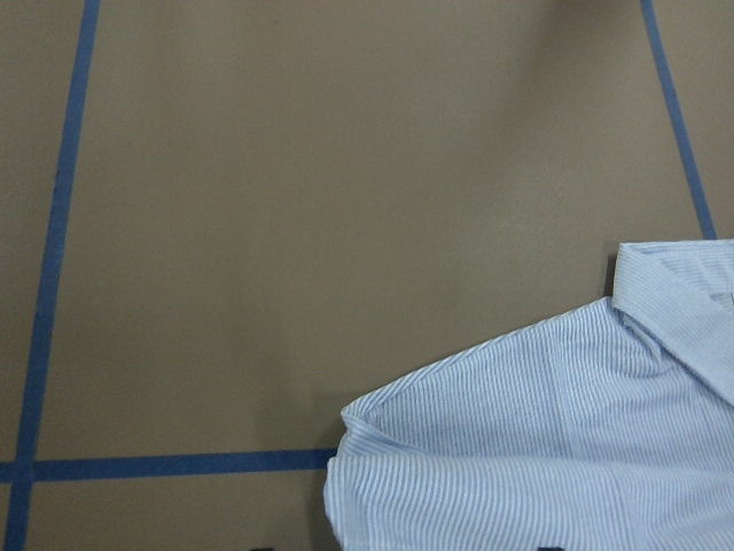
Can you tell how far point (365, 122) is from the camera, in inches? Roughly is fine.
I'd estimate 11 in.

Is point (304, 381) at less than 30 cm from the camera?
Yes

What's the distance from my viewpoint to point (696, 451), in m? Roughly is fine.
Around 0.25 m.

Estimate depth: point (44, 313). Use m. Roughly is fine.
I'd say 0.23 m.

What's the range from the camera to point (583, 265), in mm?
About 273 mm from the camera.

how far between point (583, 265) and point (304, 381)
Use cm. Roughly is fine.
Estimated: 15 cm.

